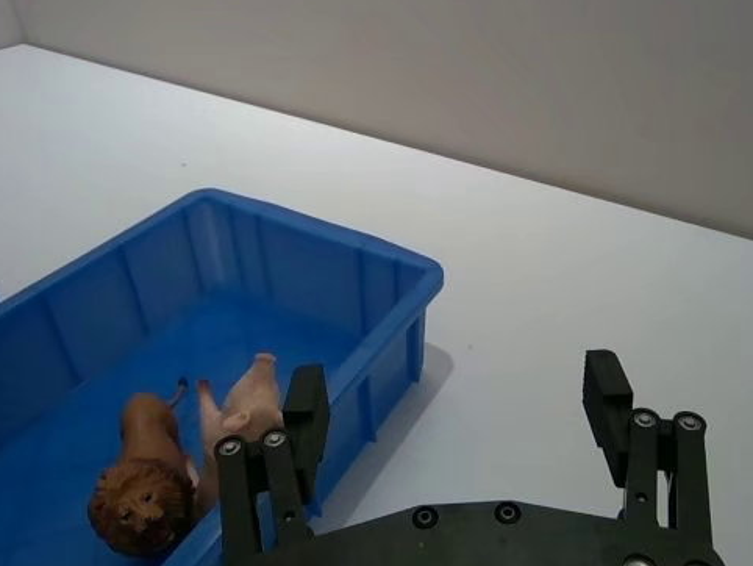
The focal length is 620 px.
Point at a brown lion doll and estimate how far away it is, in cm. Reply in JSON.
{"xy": [139, 510], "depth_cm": 21.7}
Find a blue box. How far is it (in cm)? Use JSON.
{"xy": [224, 279], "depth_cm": 41.0}
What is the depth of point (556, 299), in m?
0.42
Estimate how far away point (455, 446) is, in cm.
32.2
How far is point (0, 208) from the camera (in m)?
0.50
